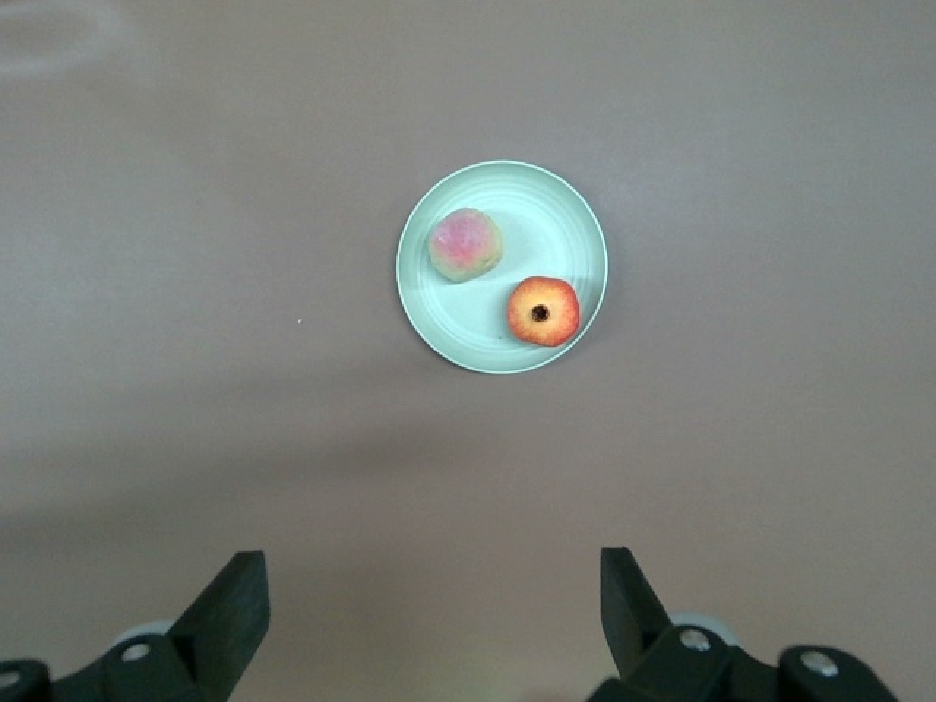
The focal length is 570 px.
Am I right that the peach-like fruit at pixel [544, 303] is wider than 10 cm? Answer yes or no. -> No.
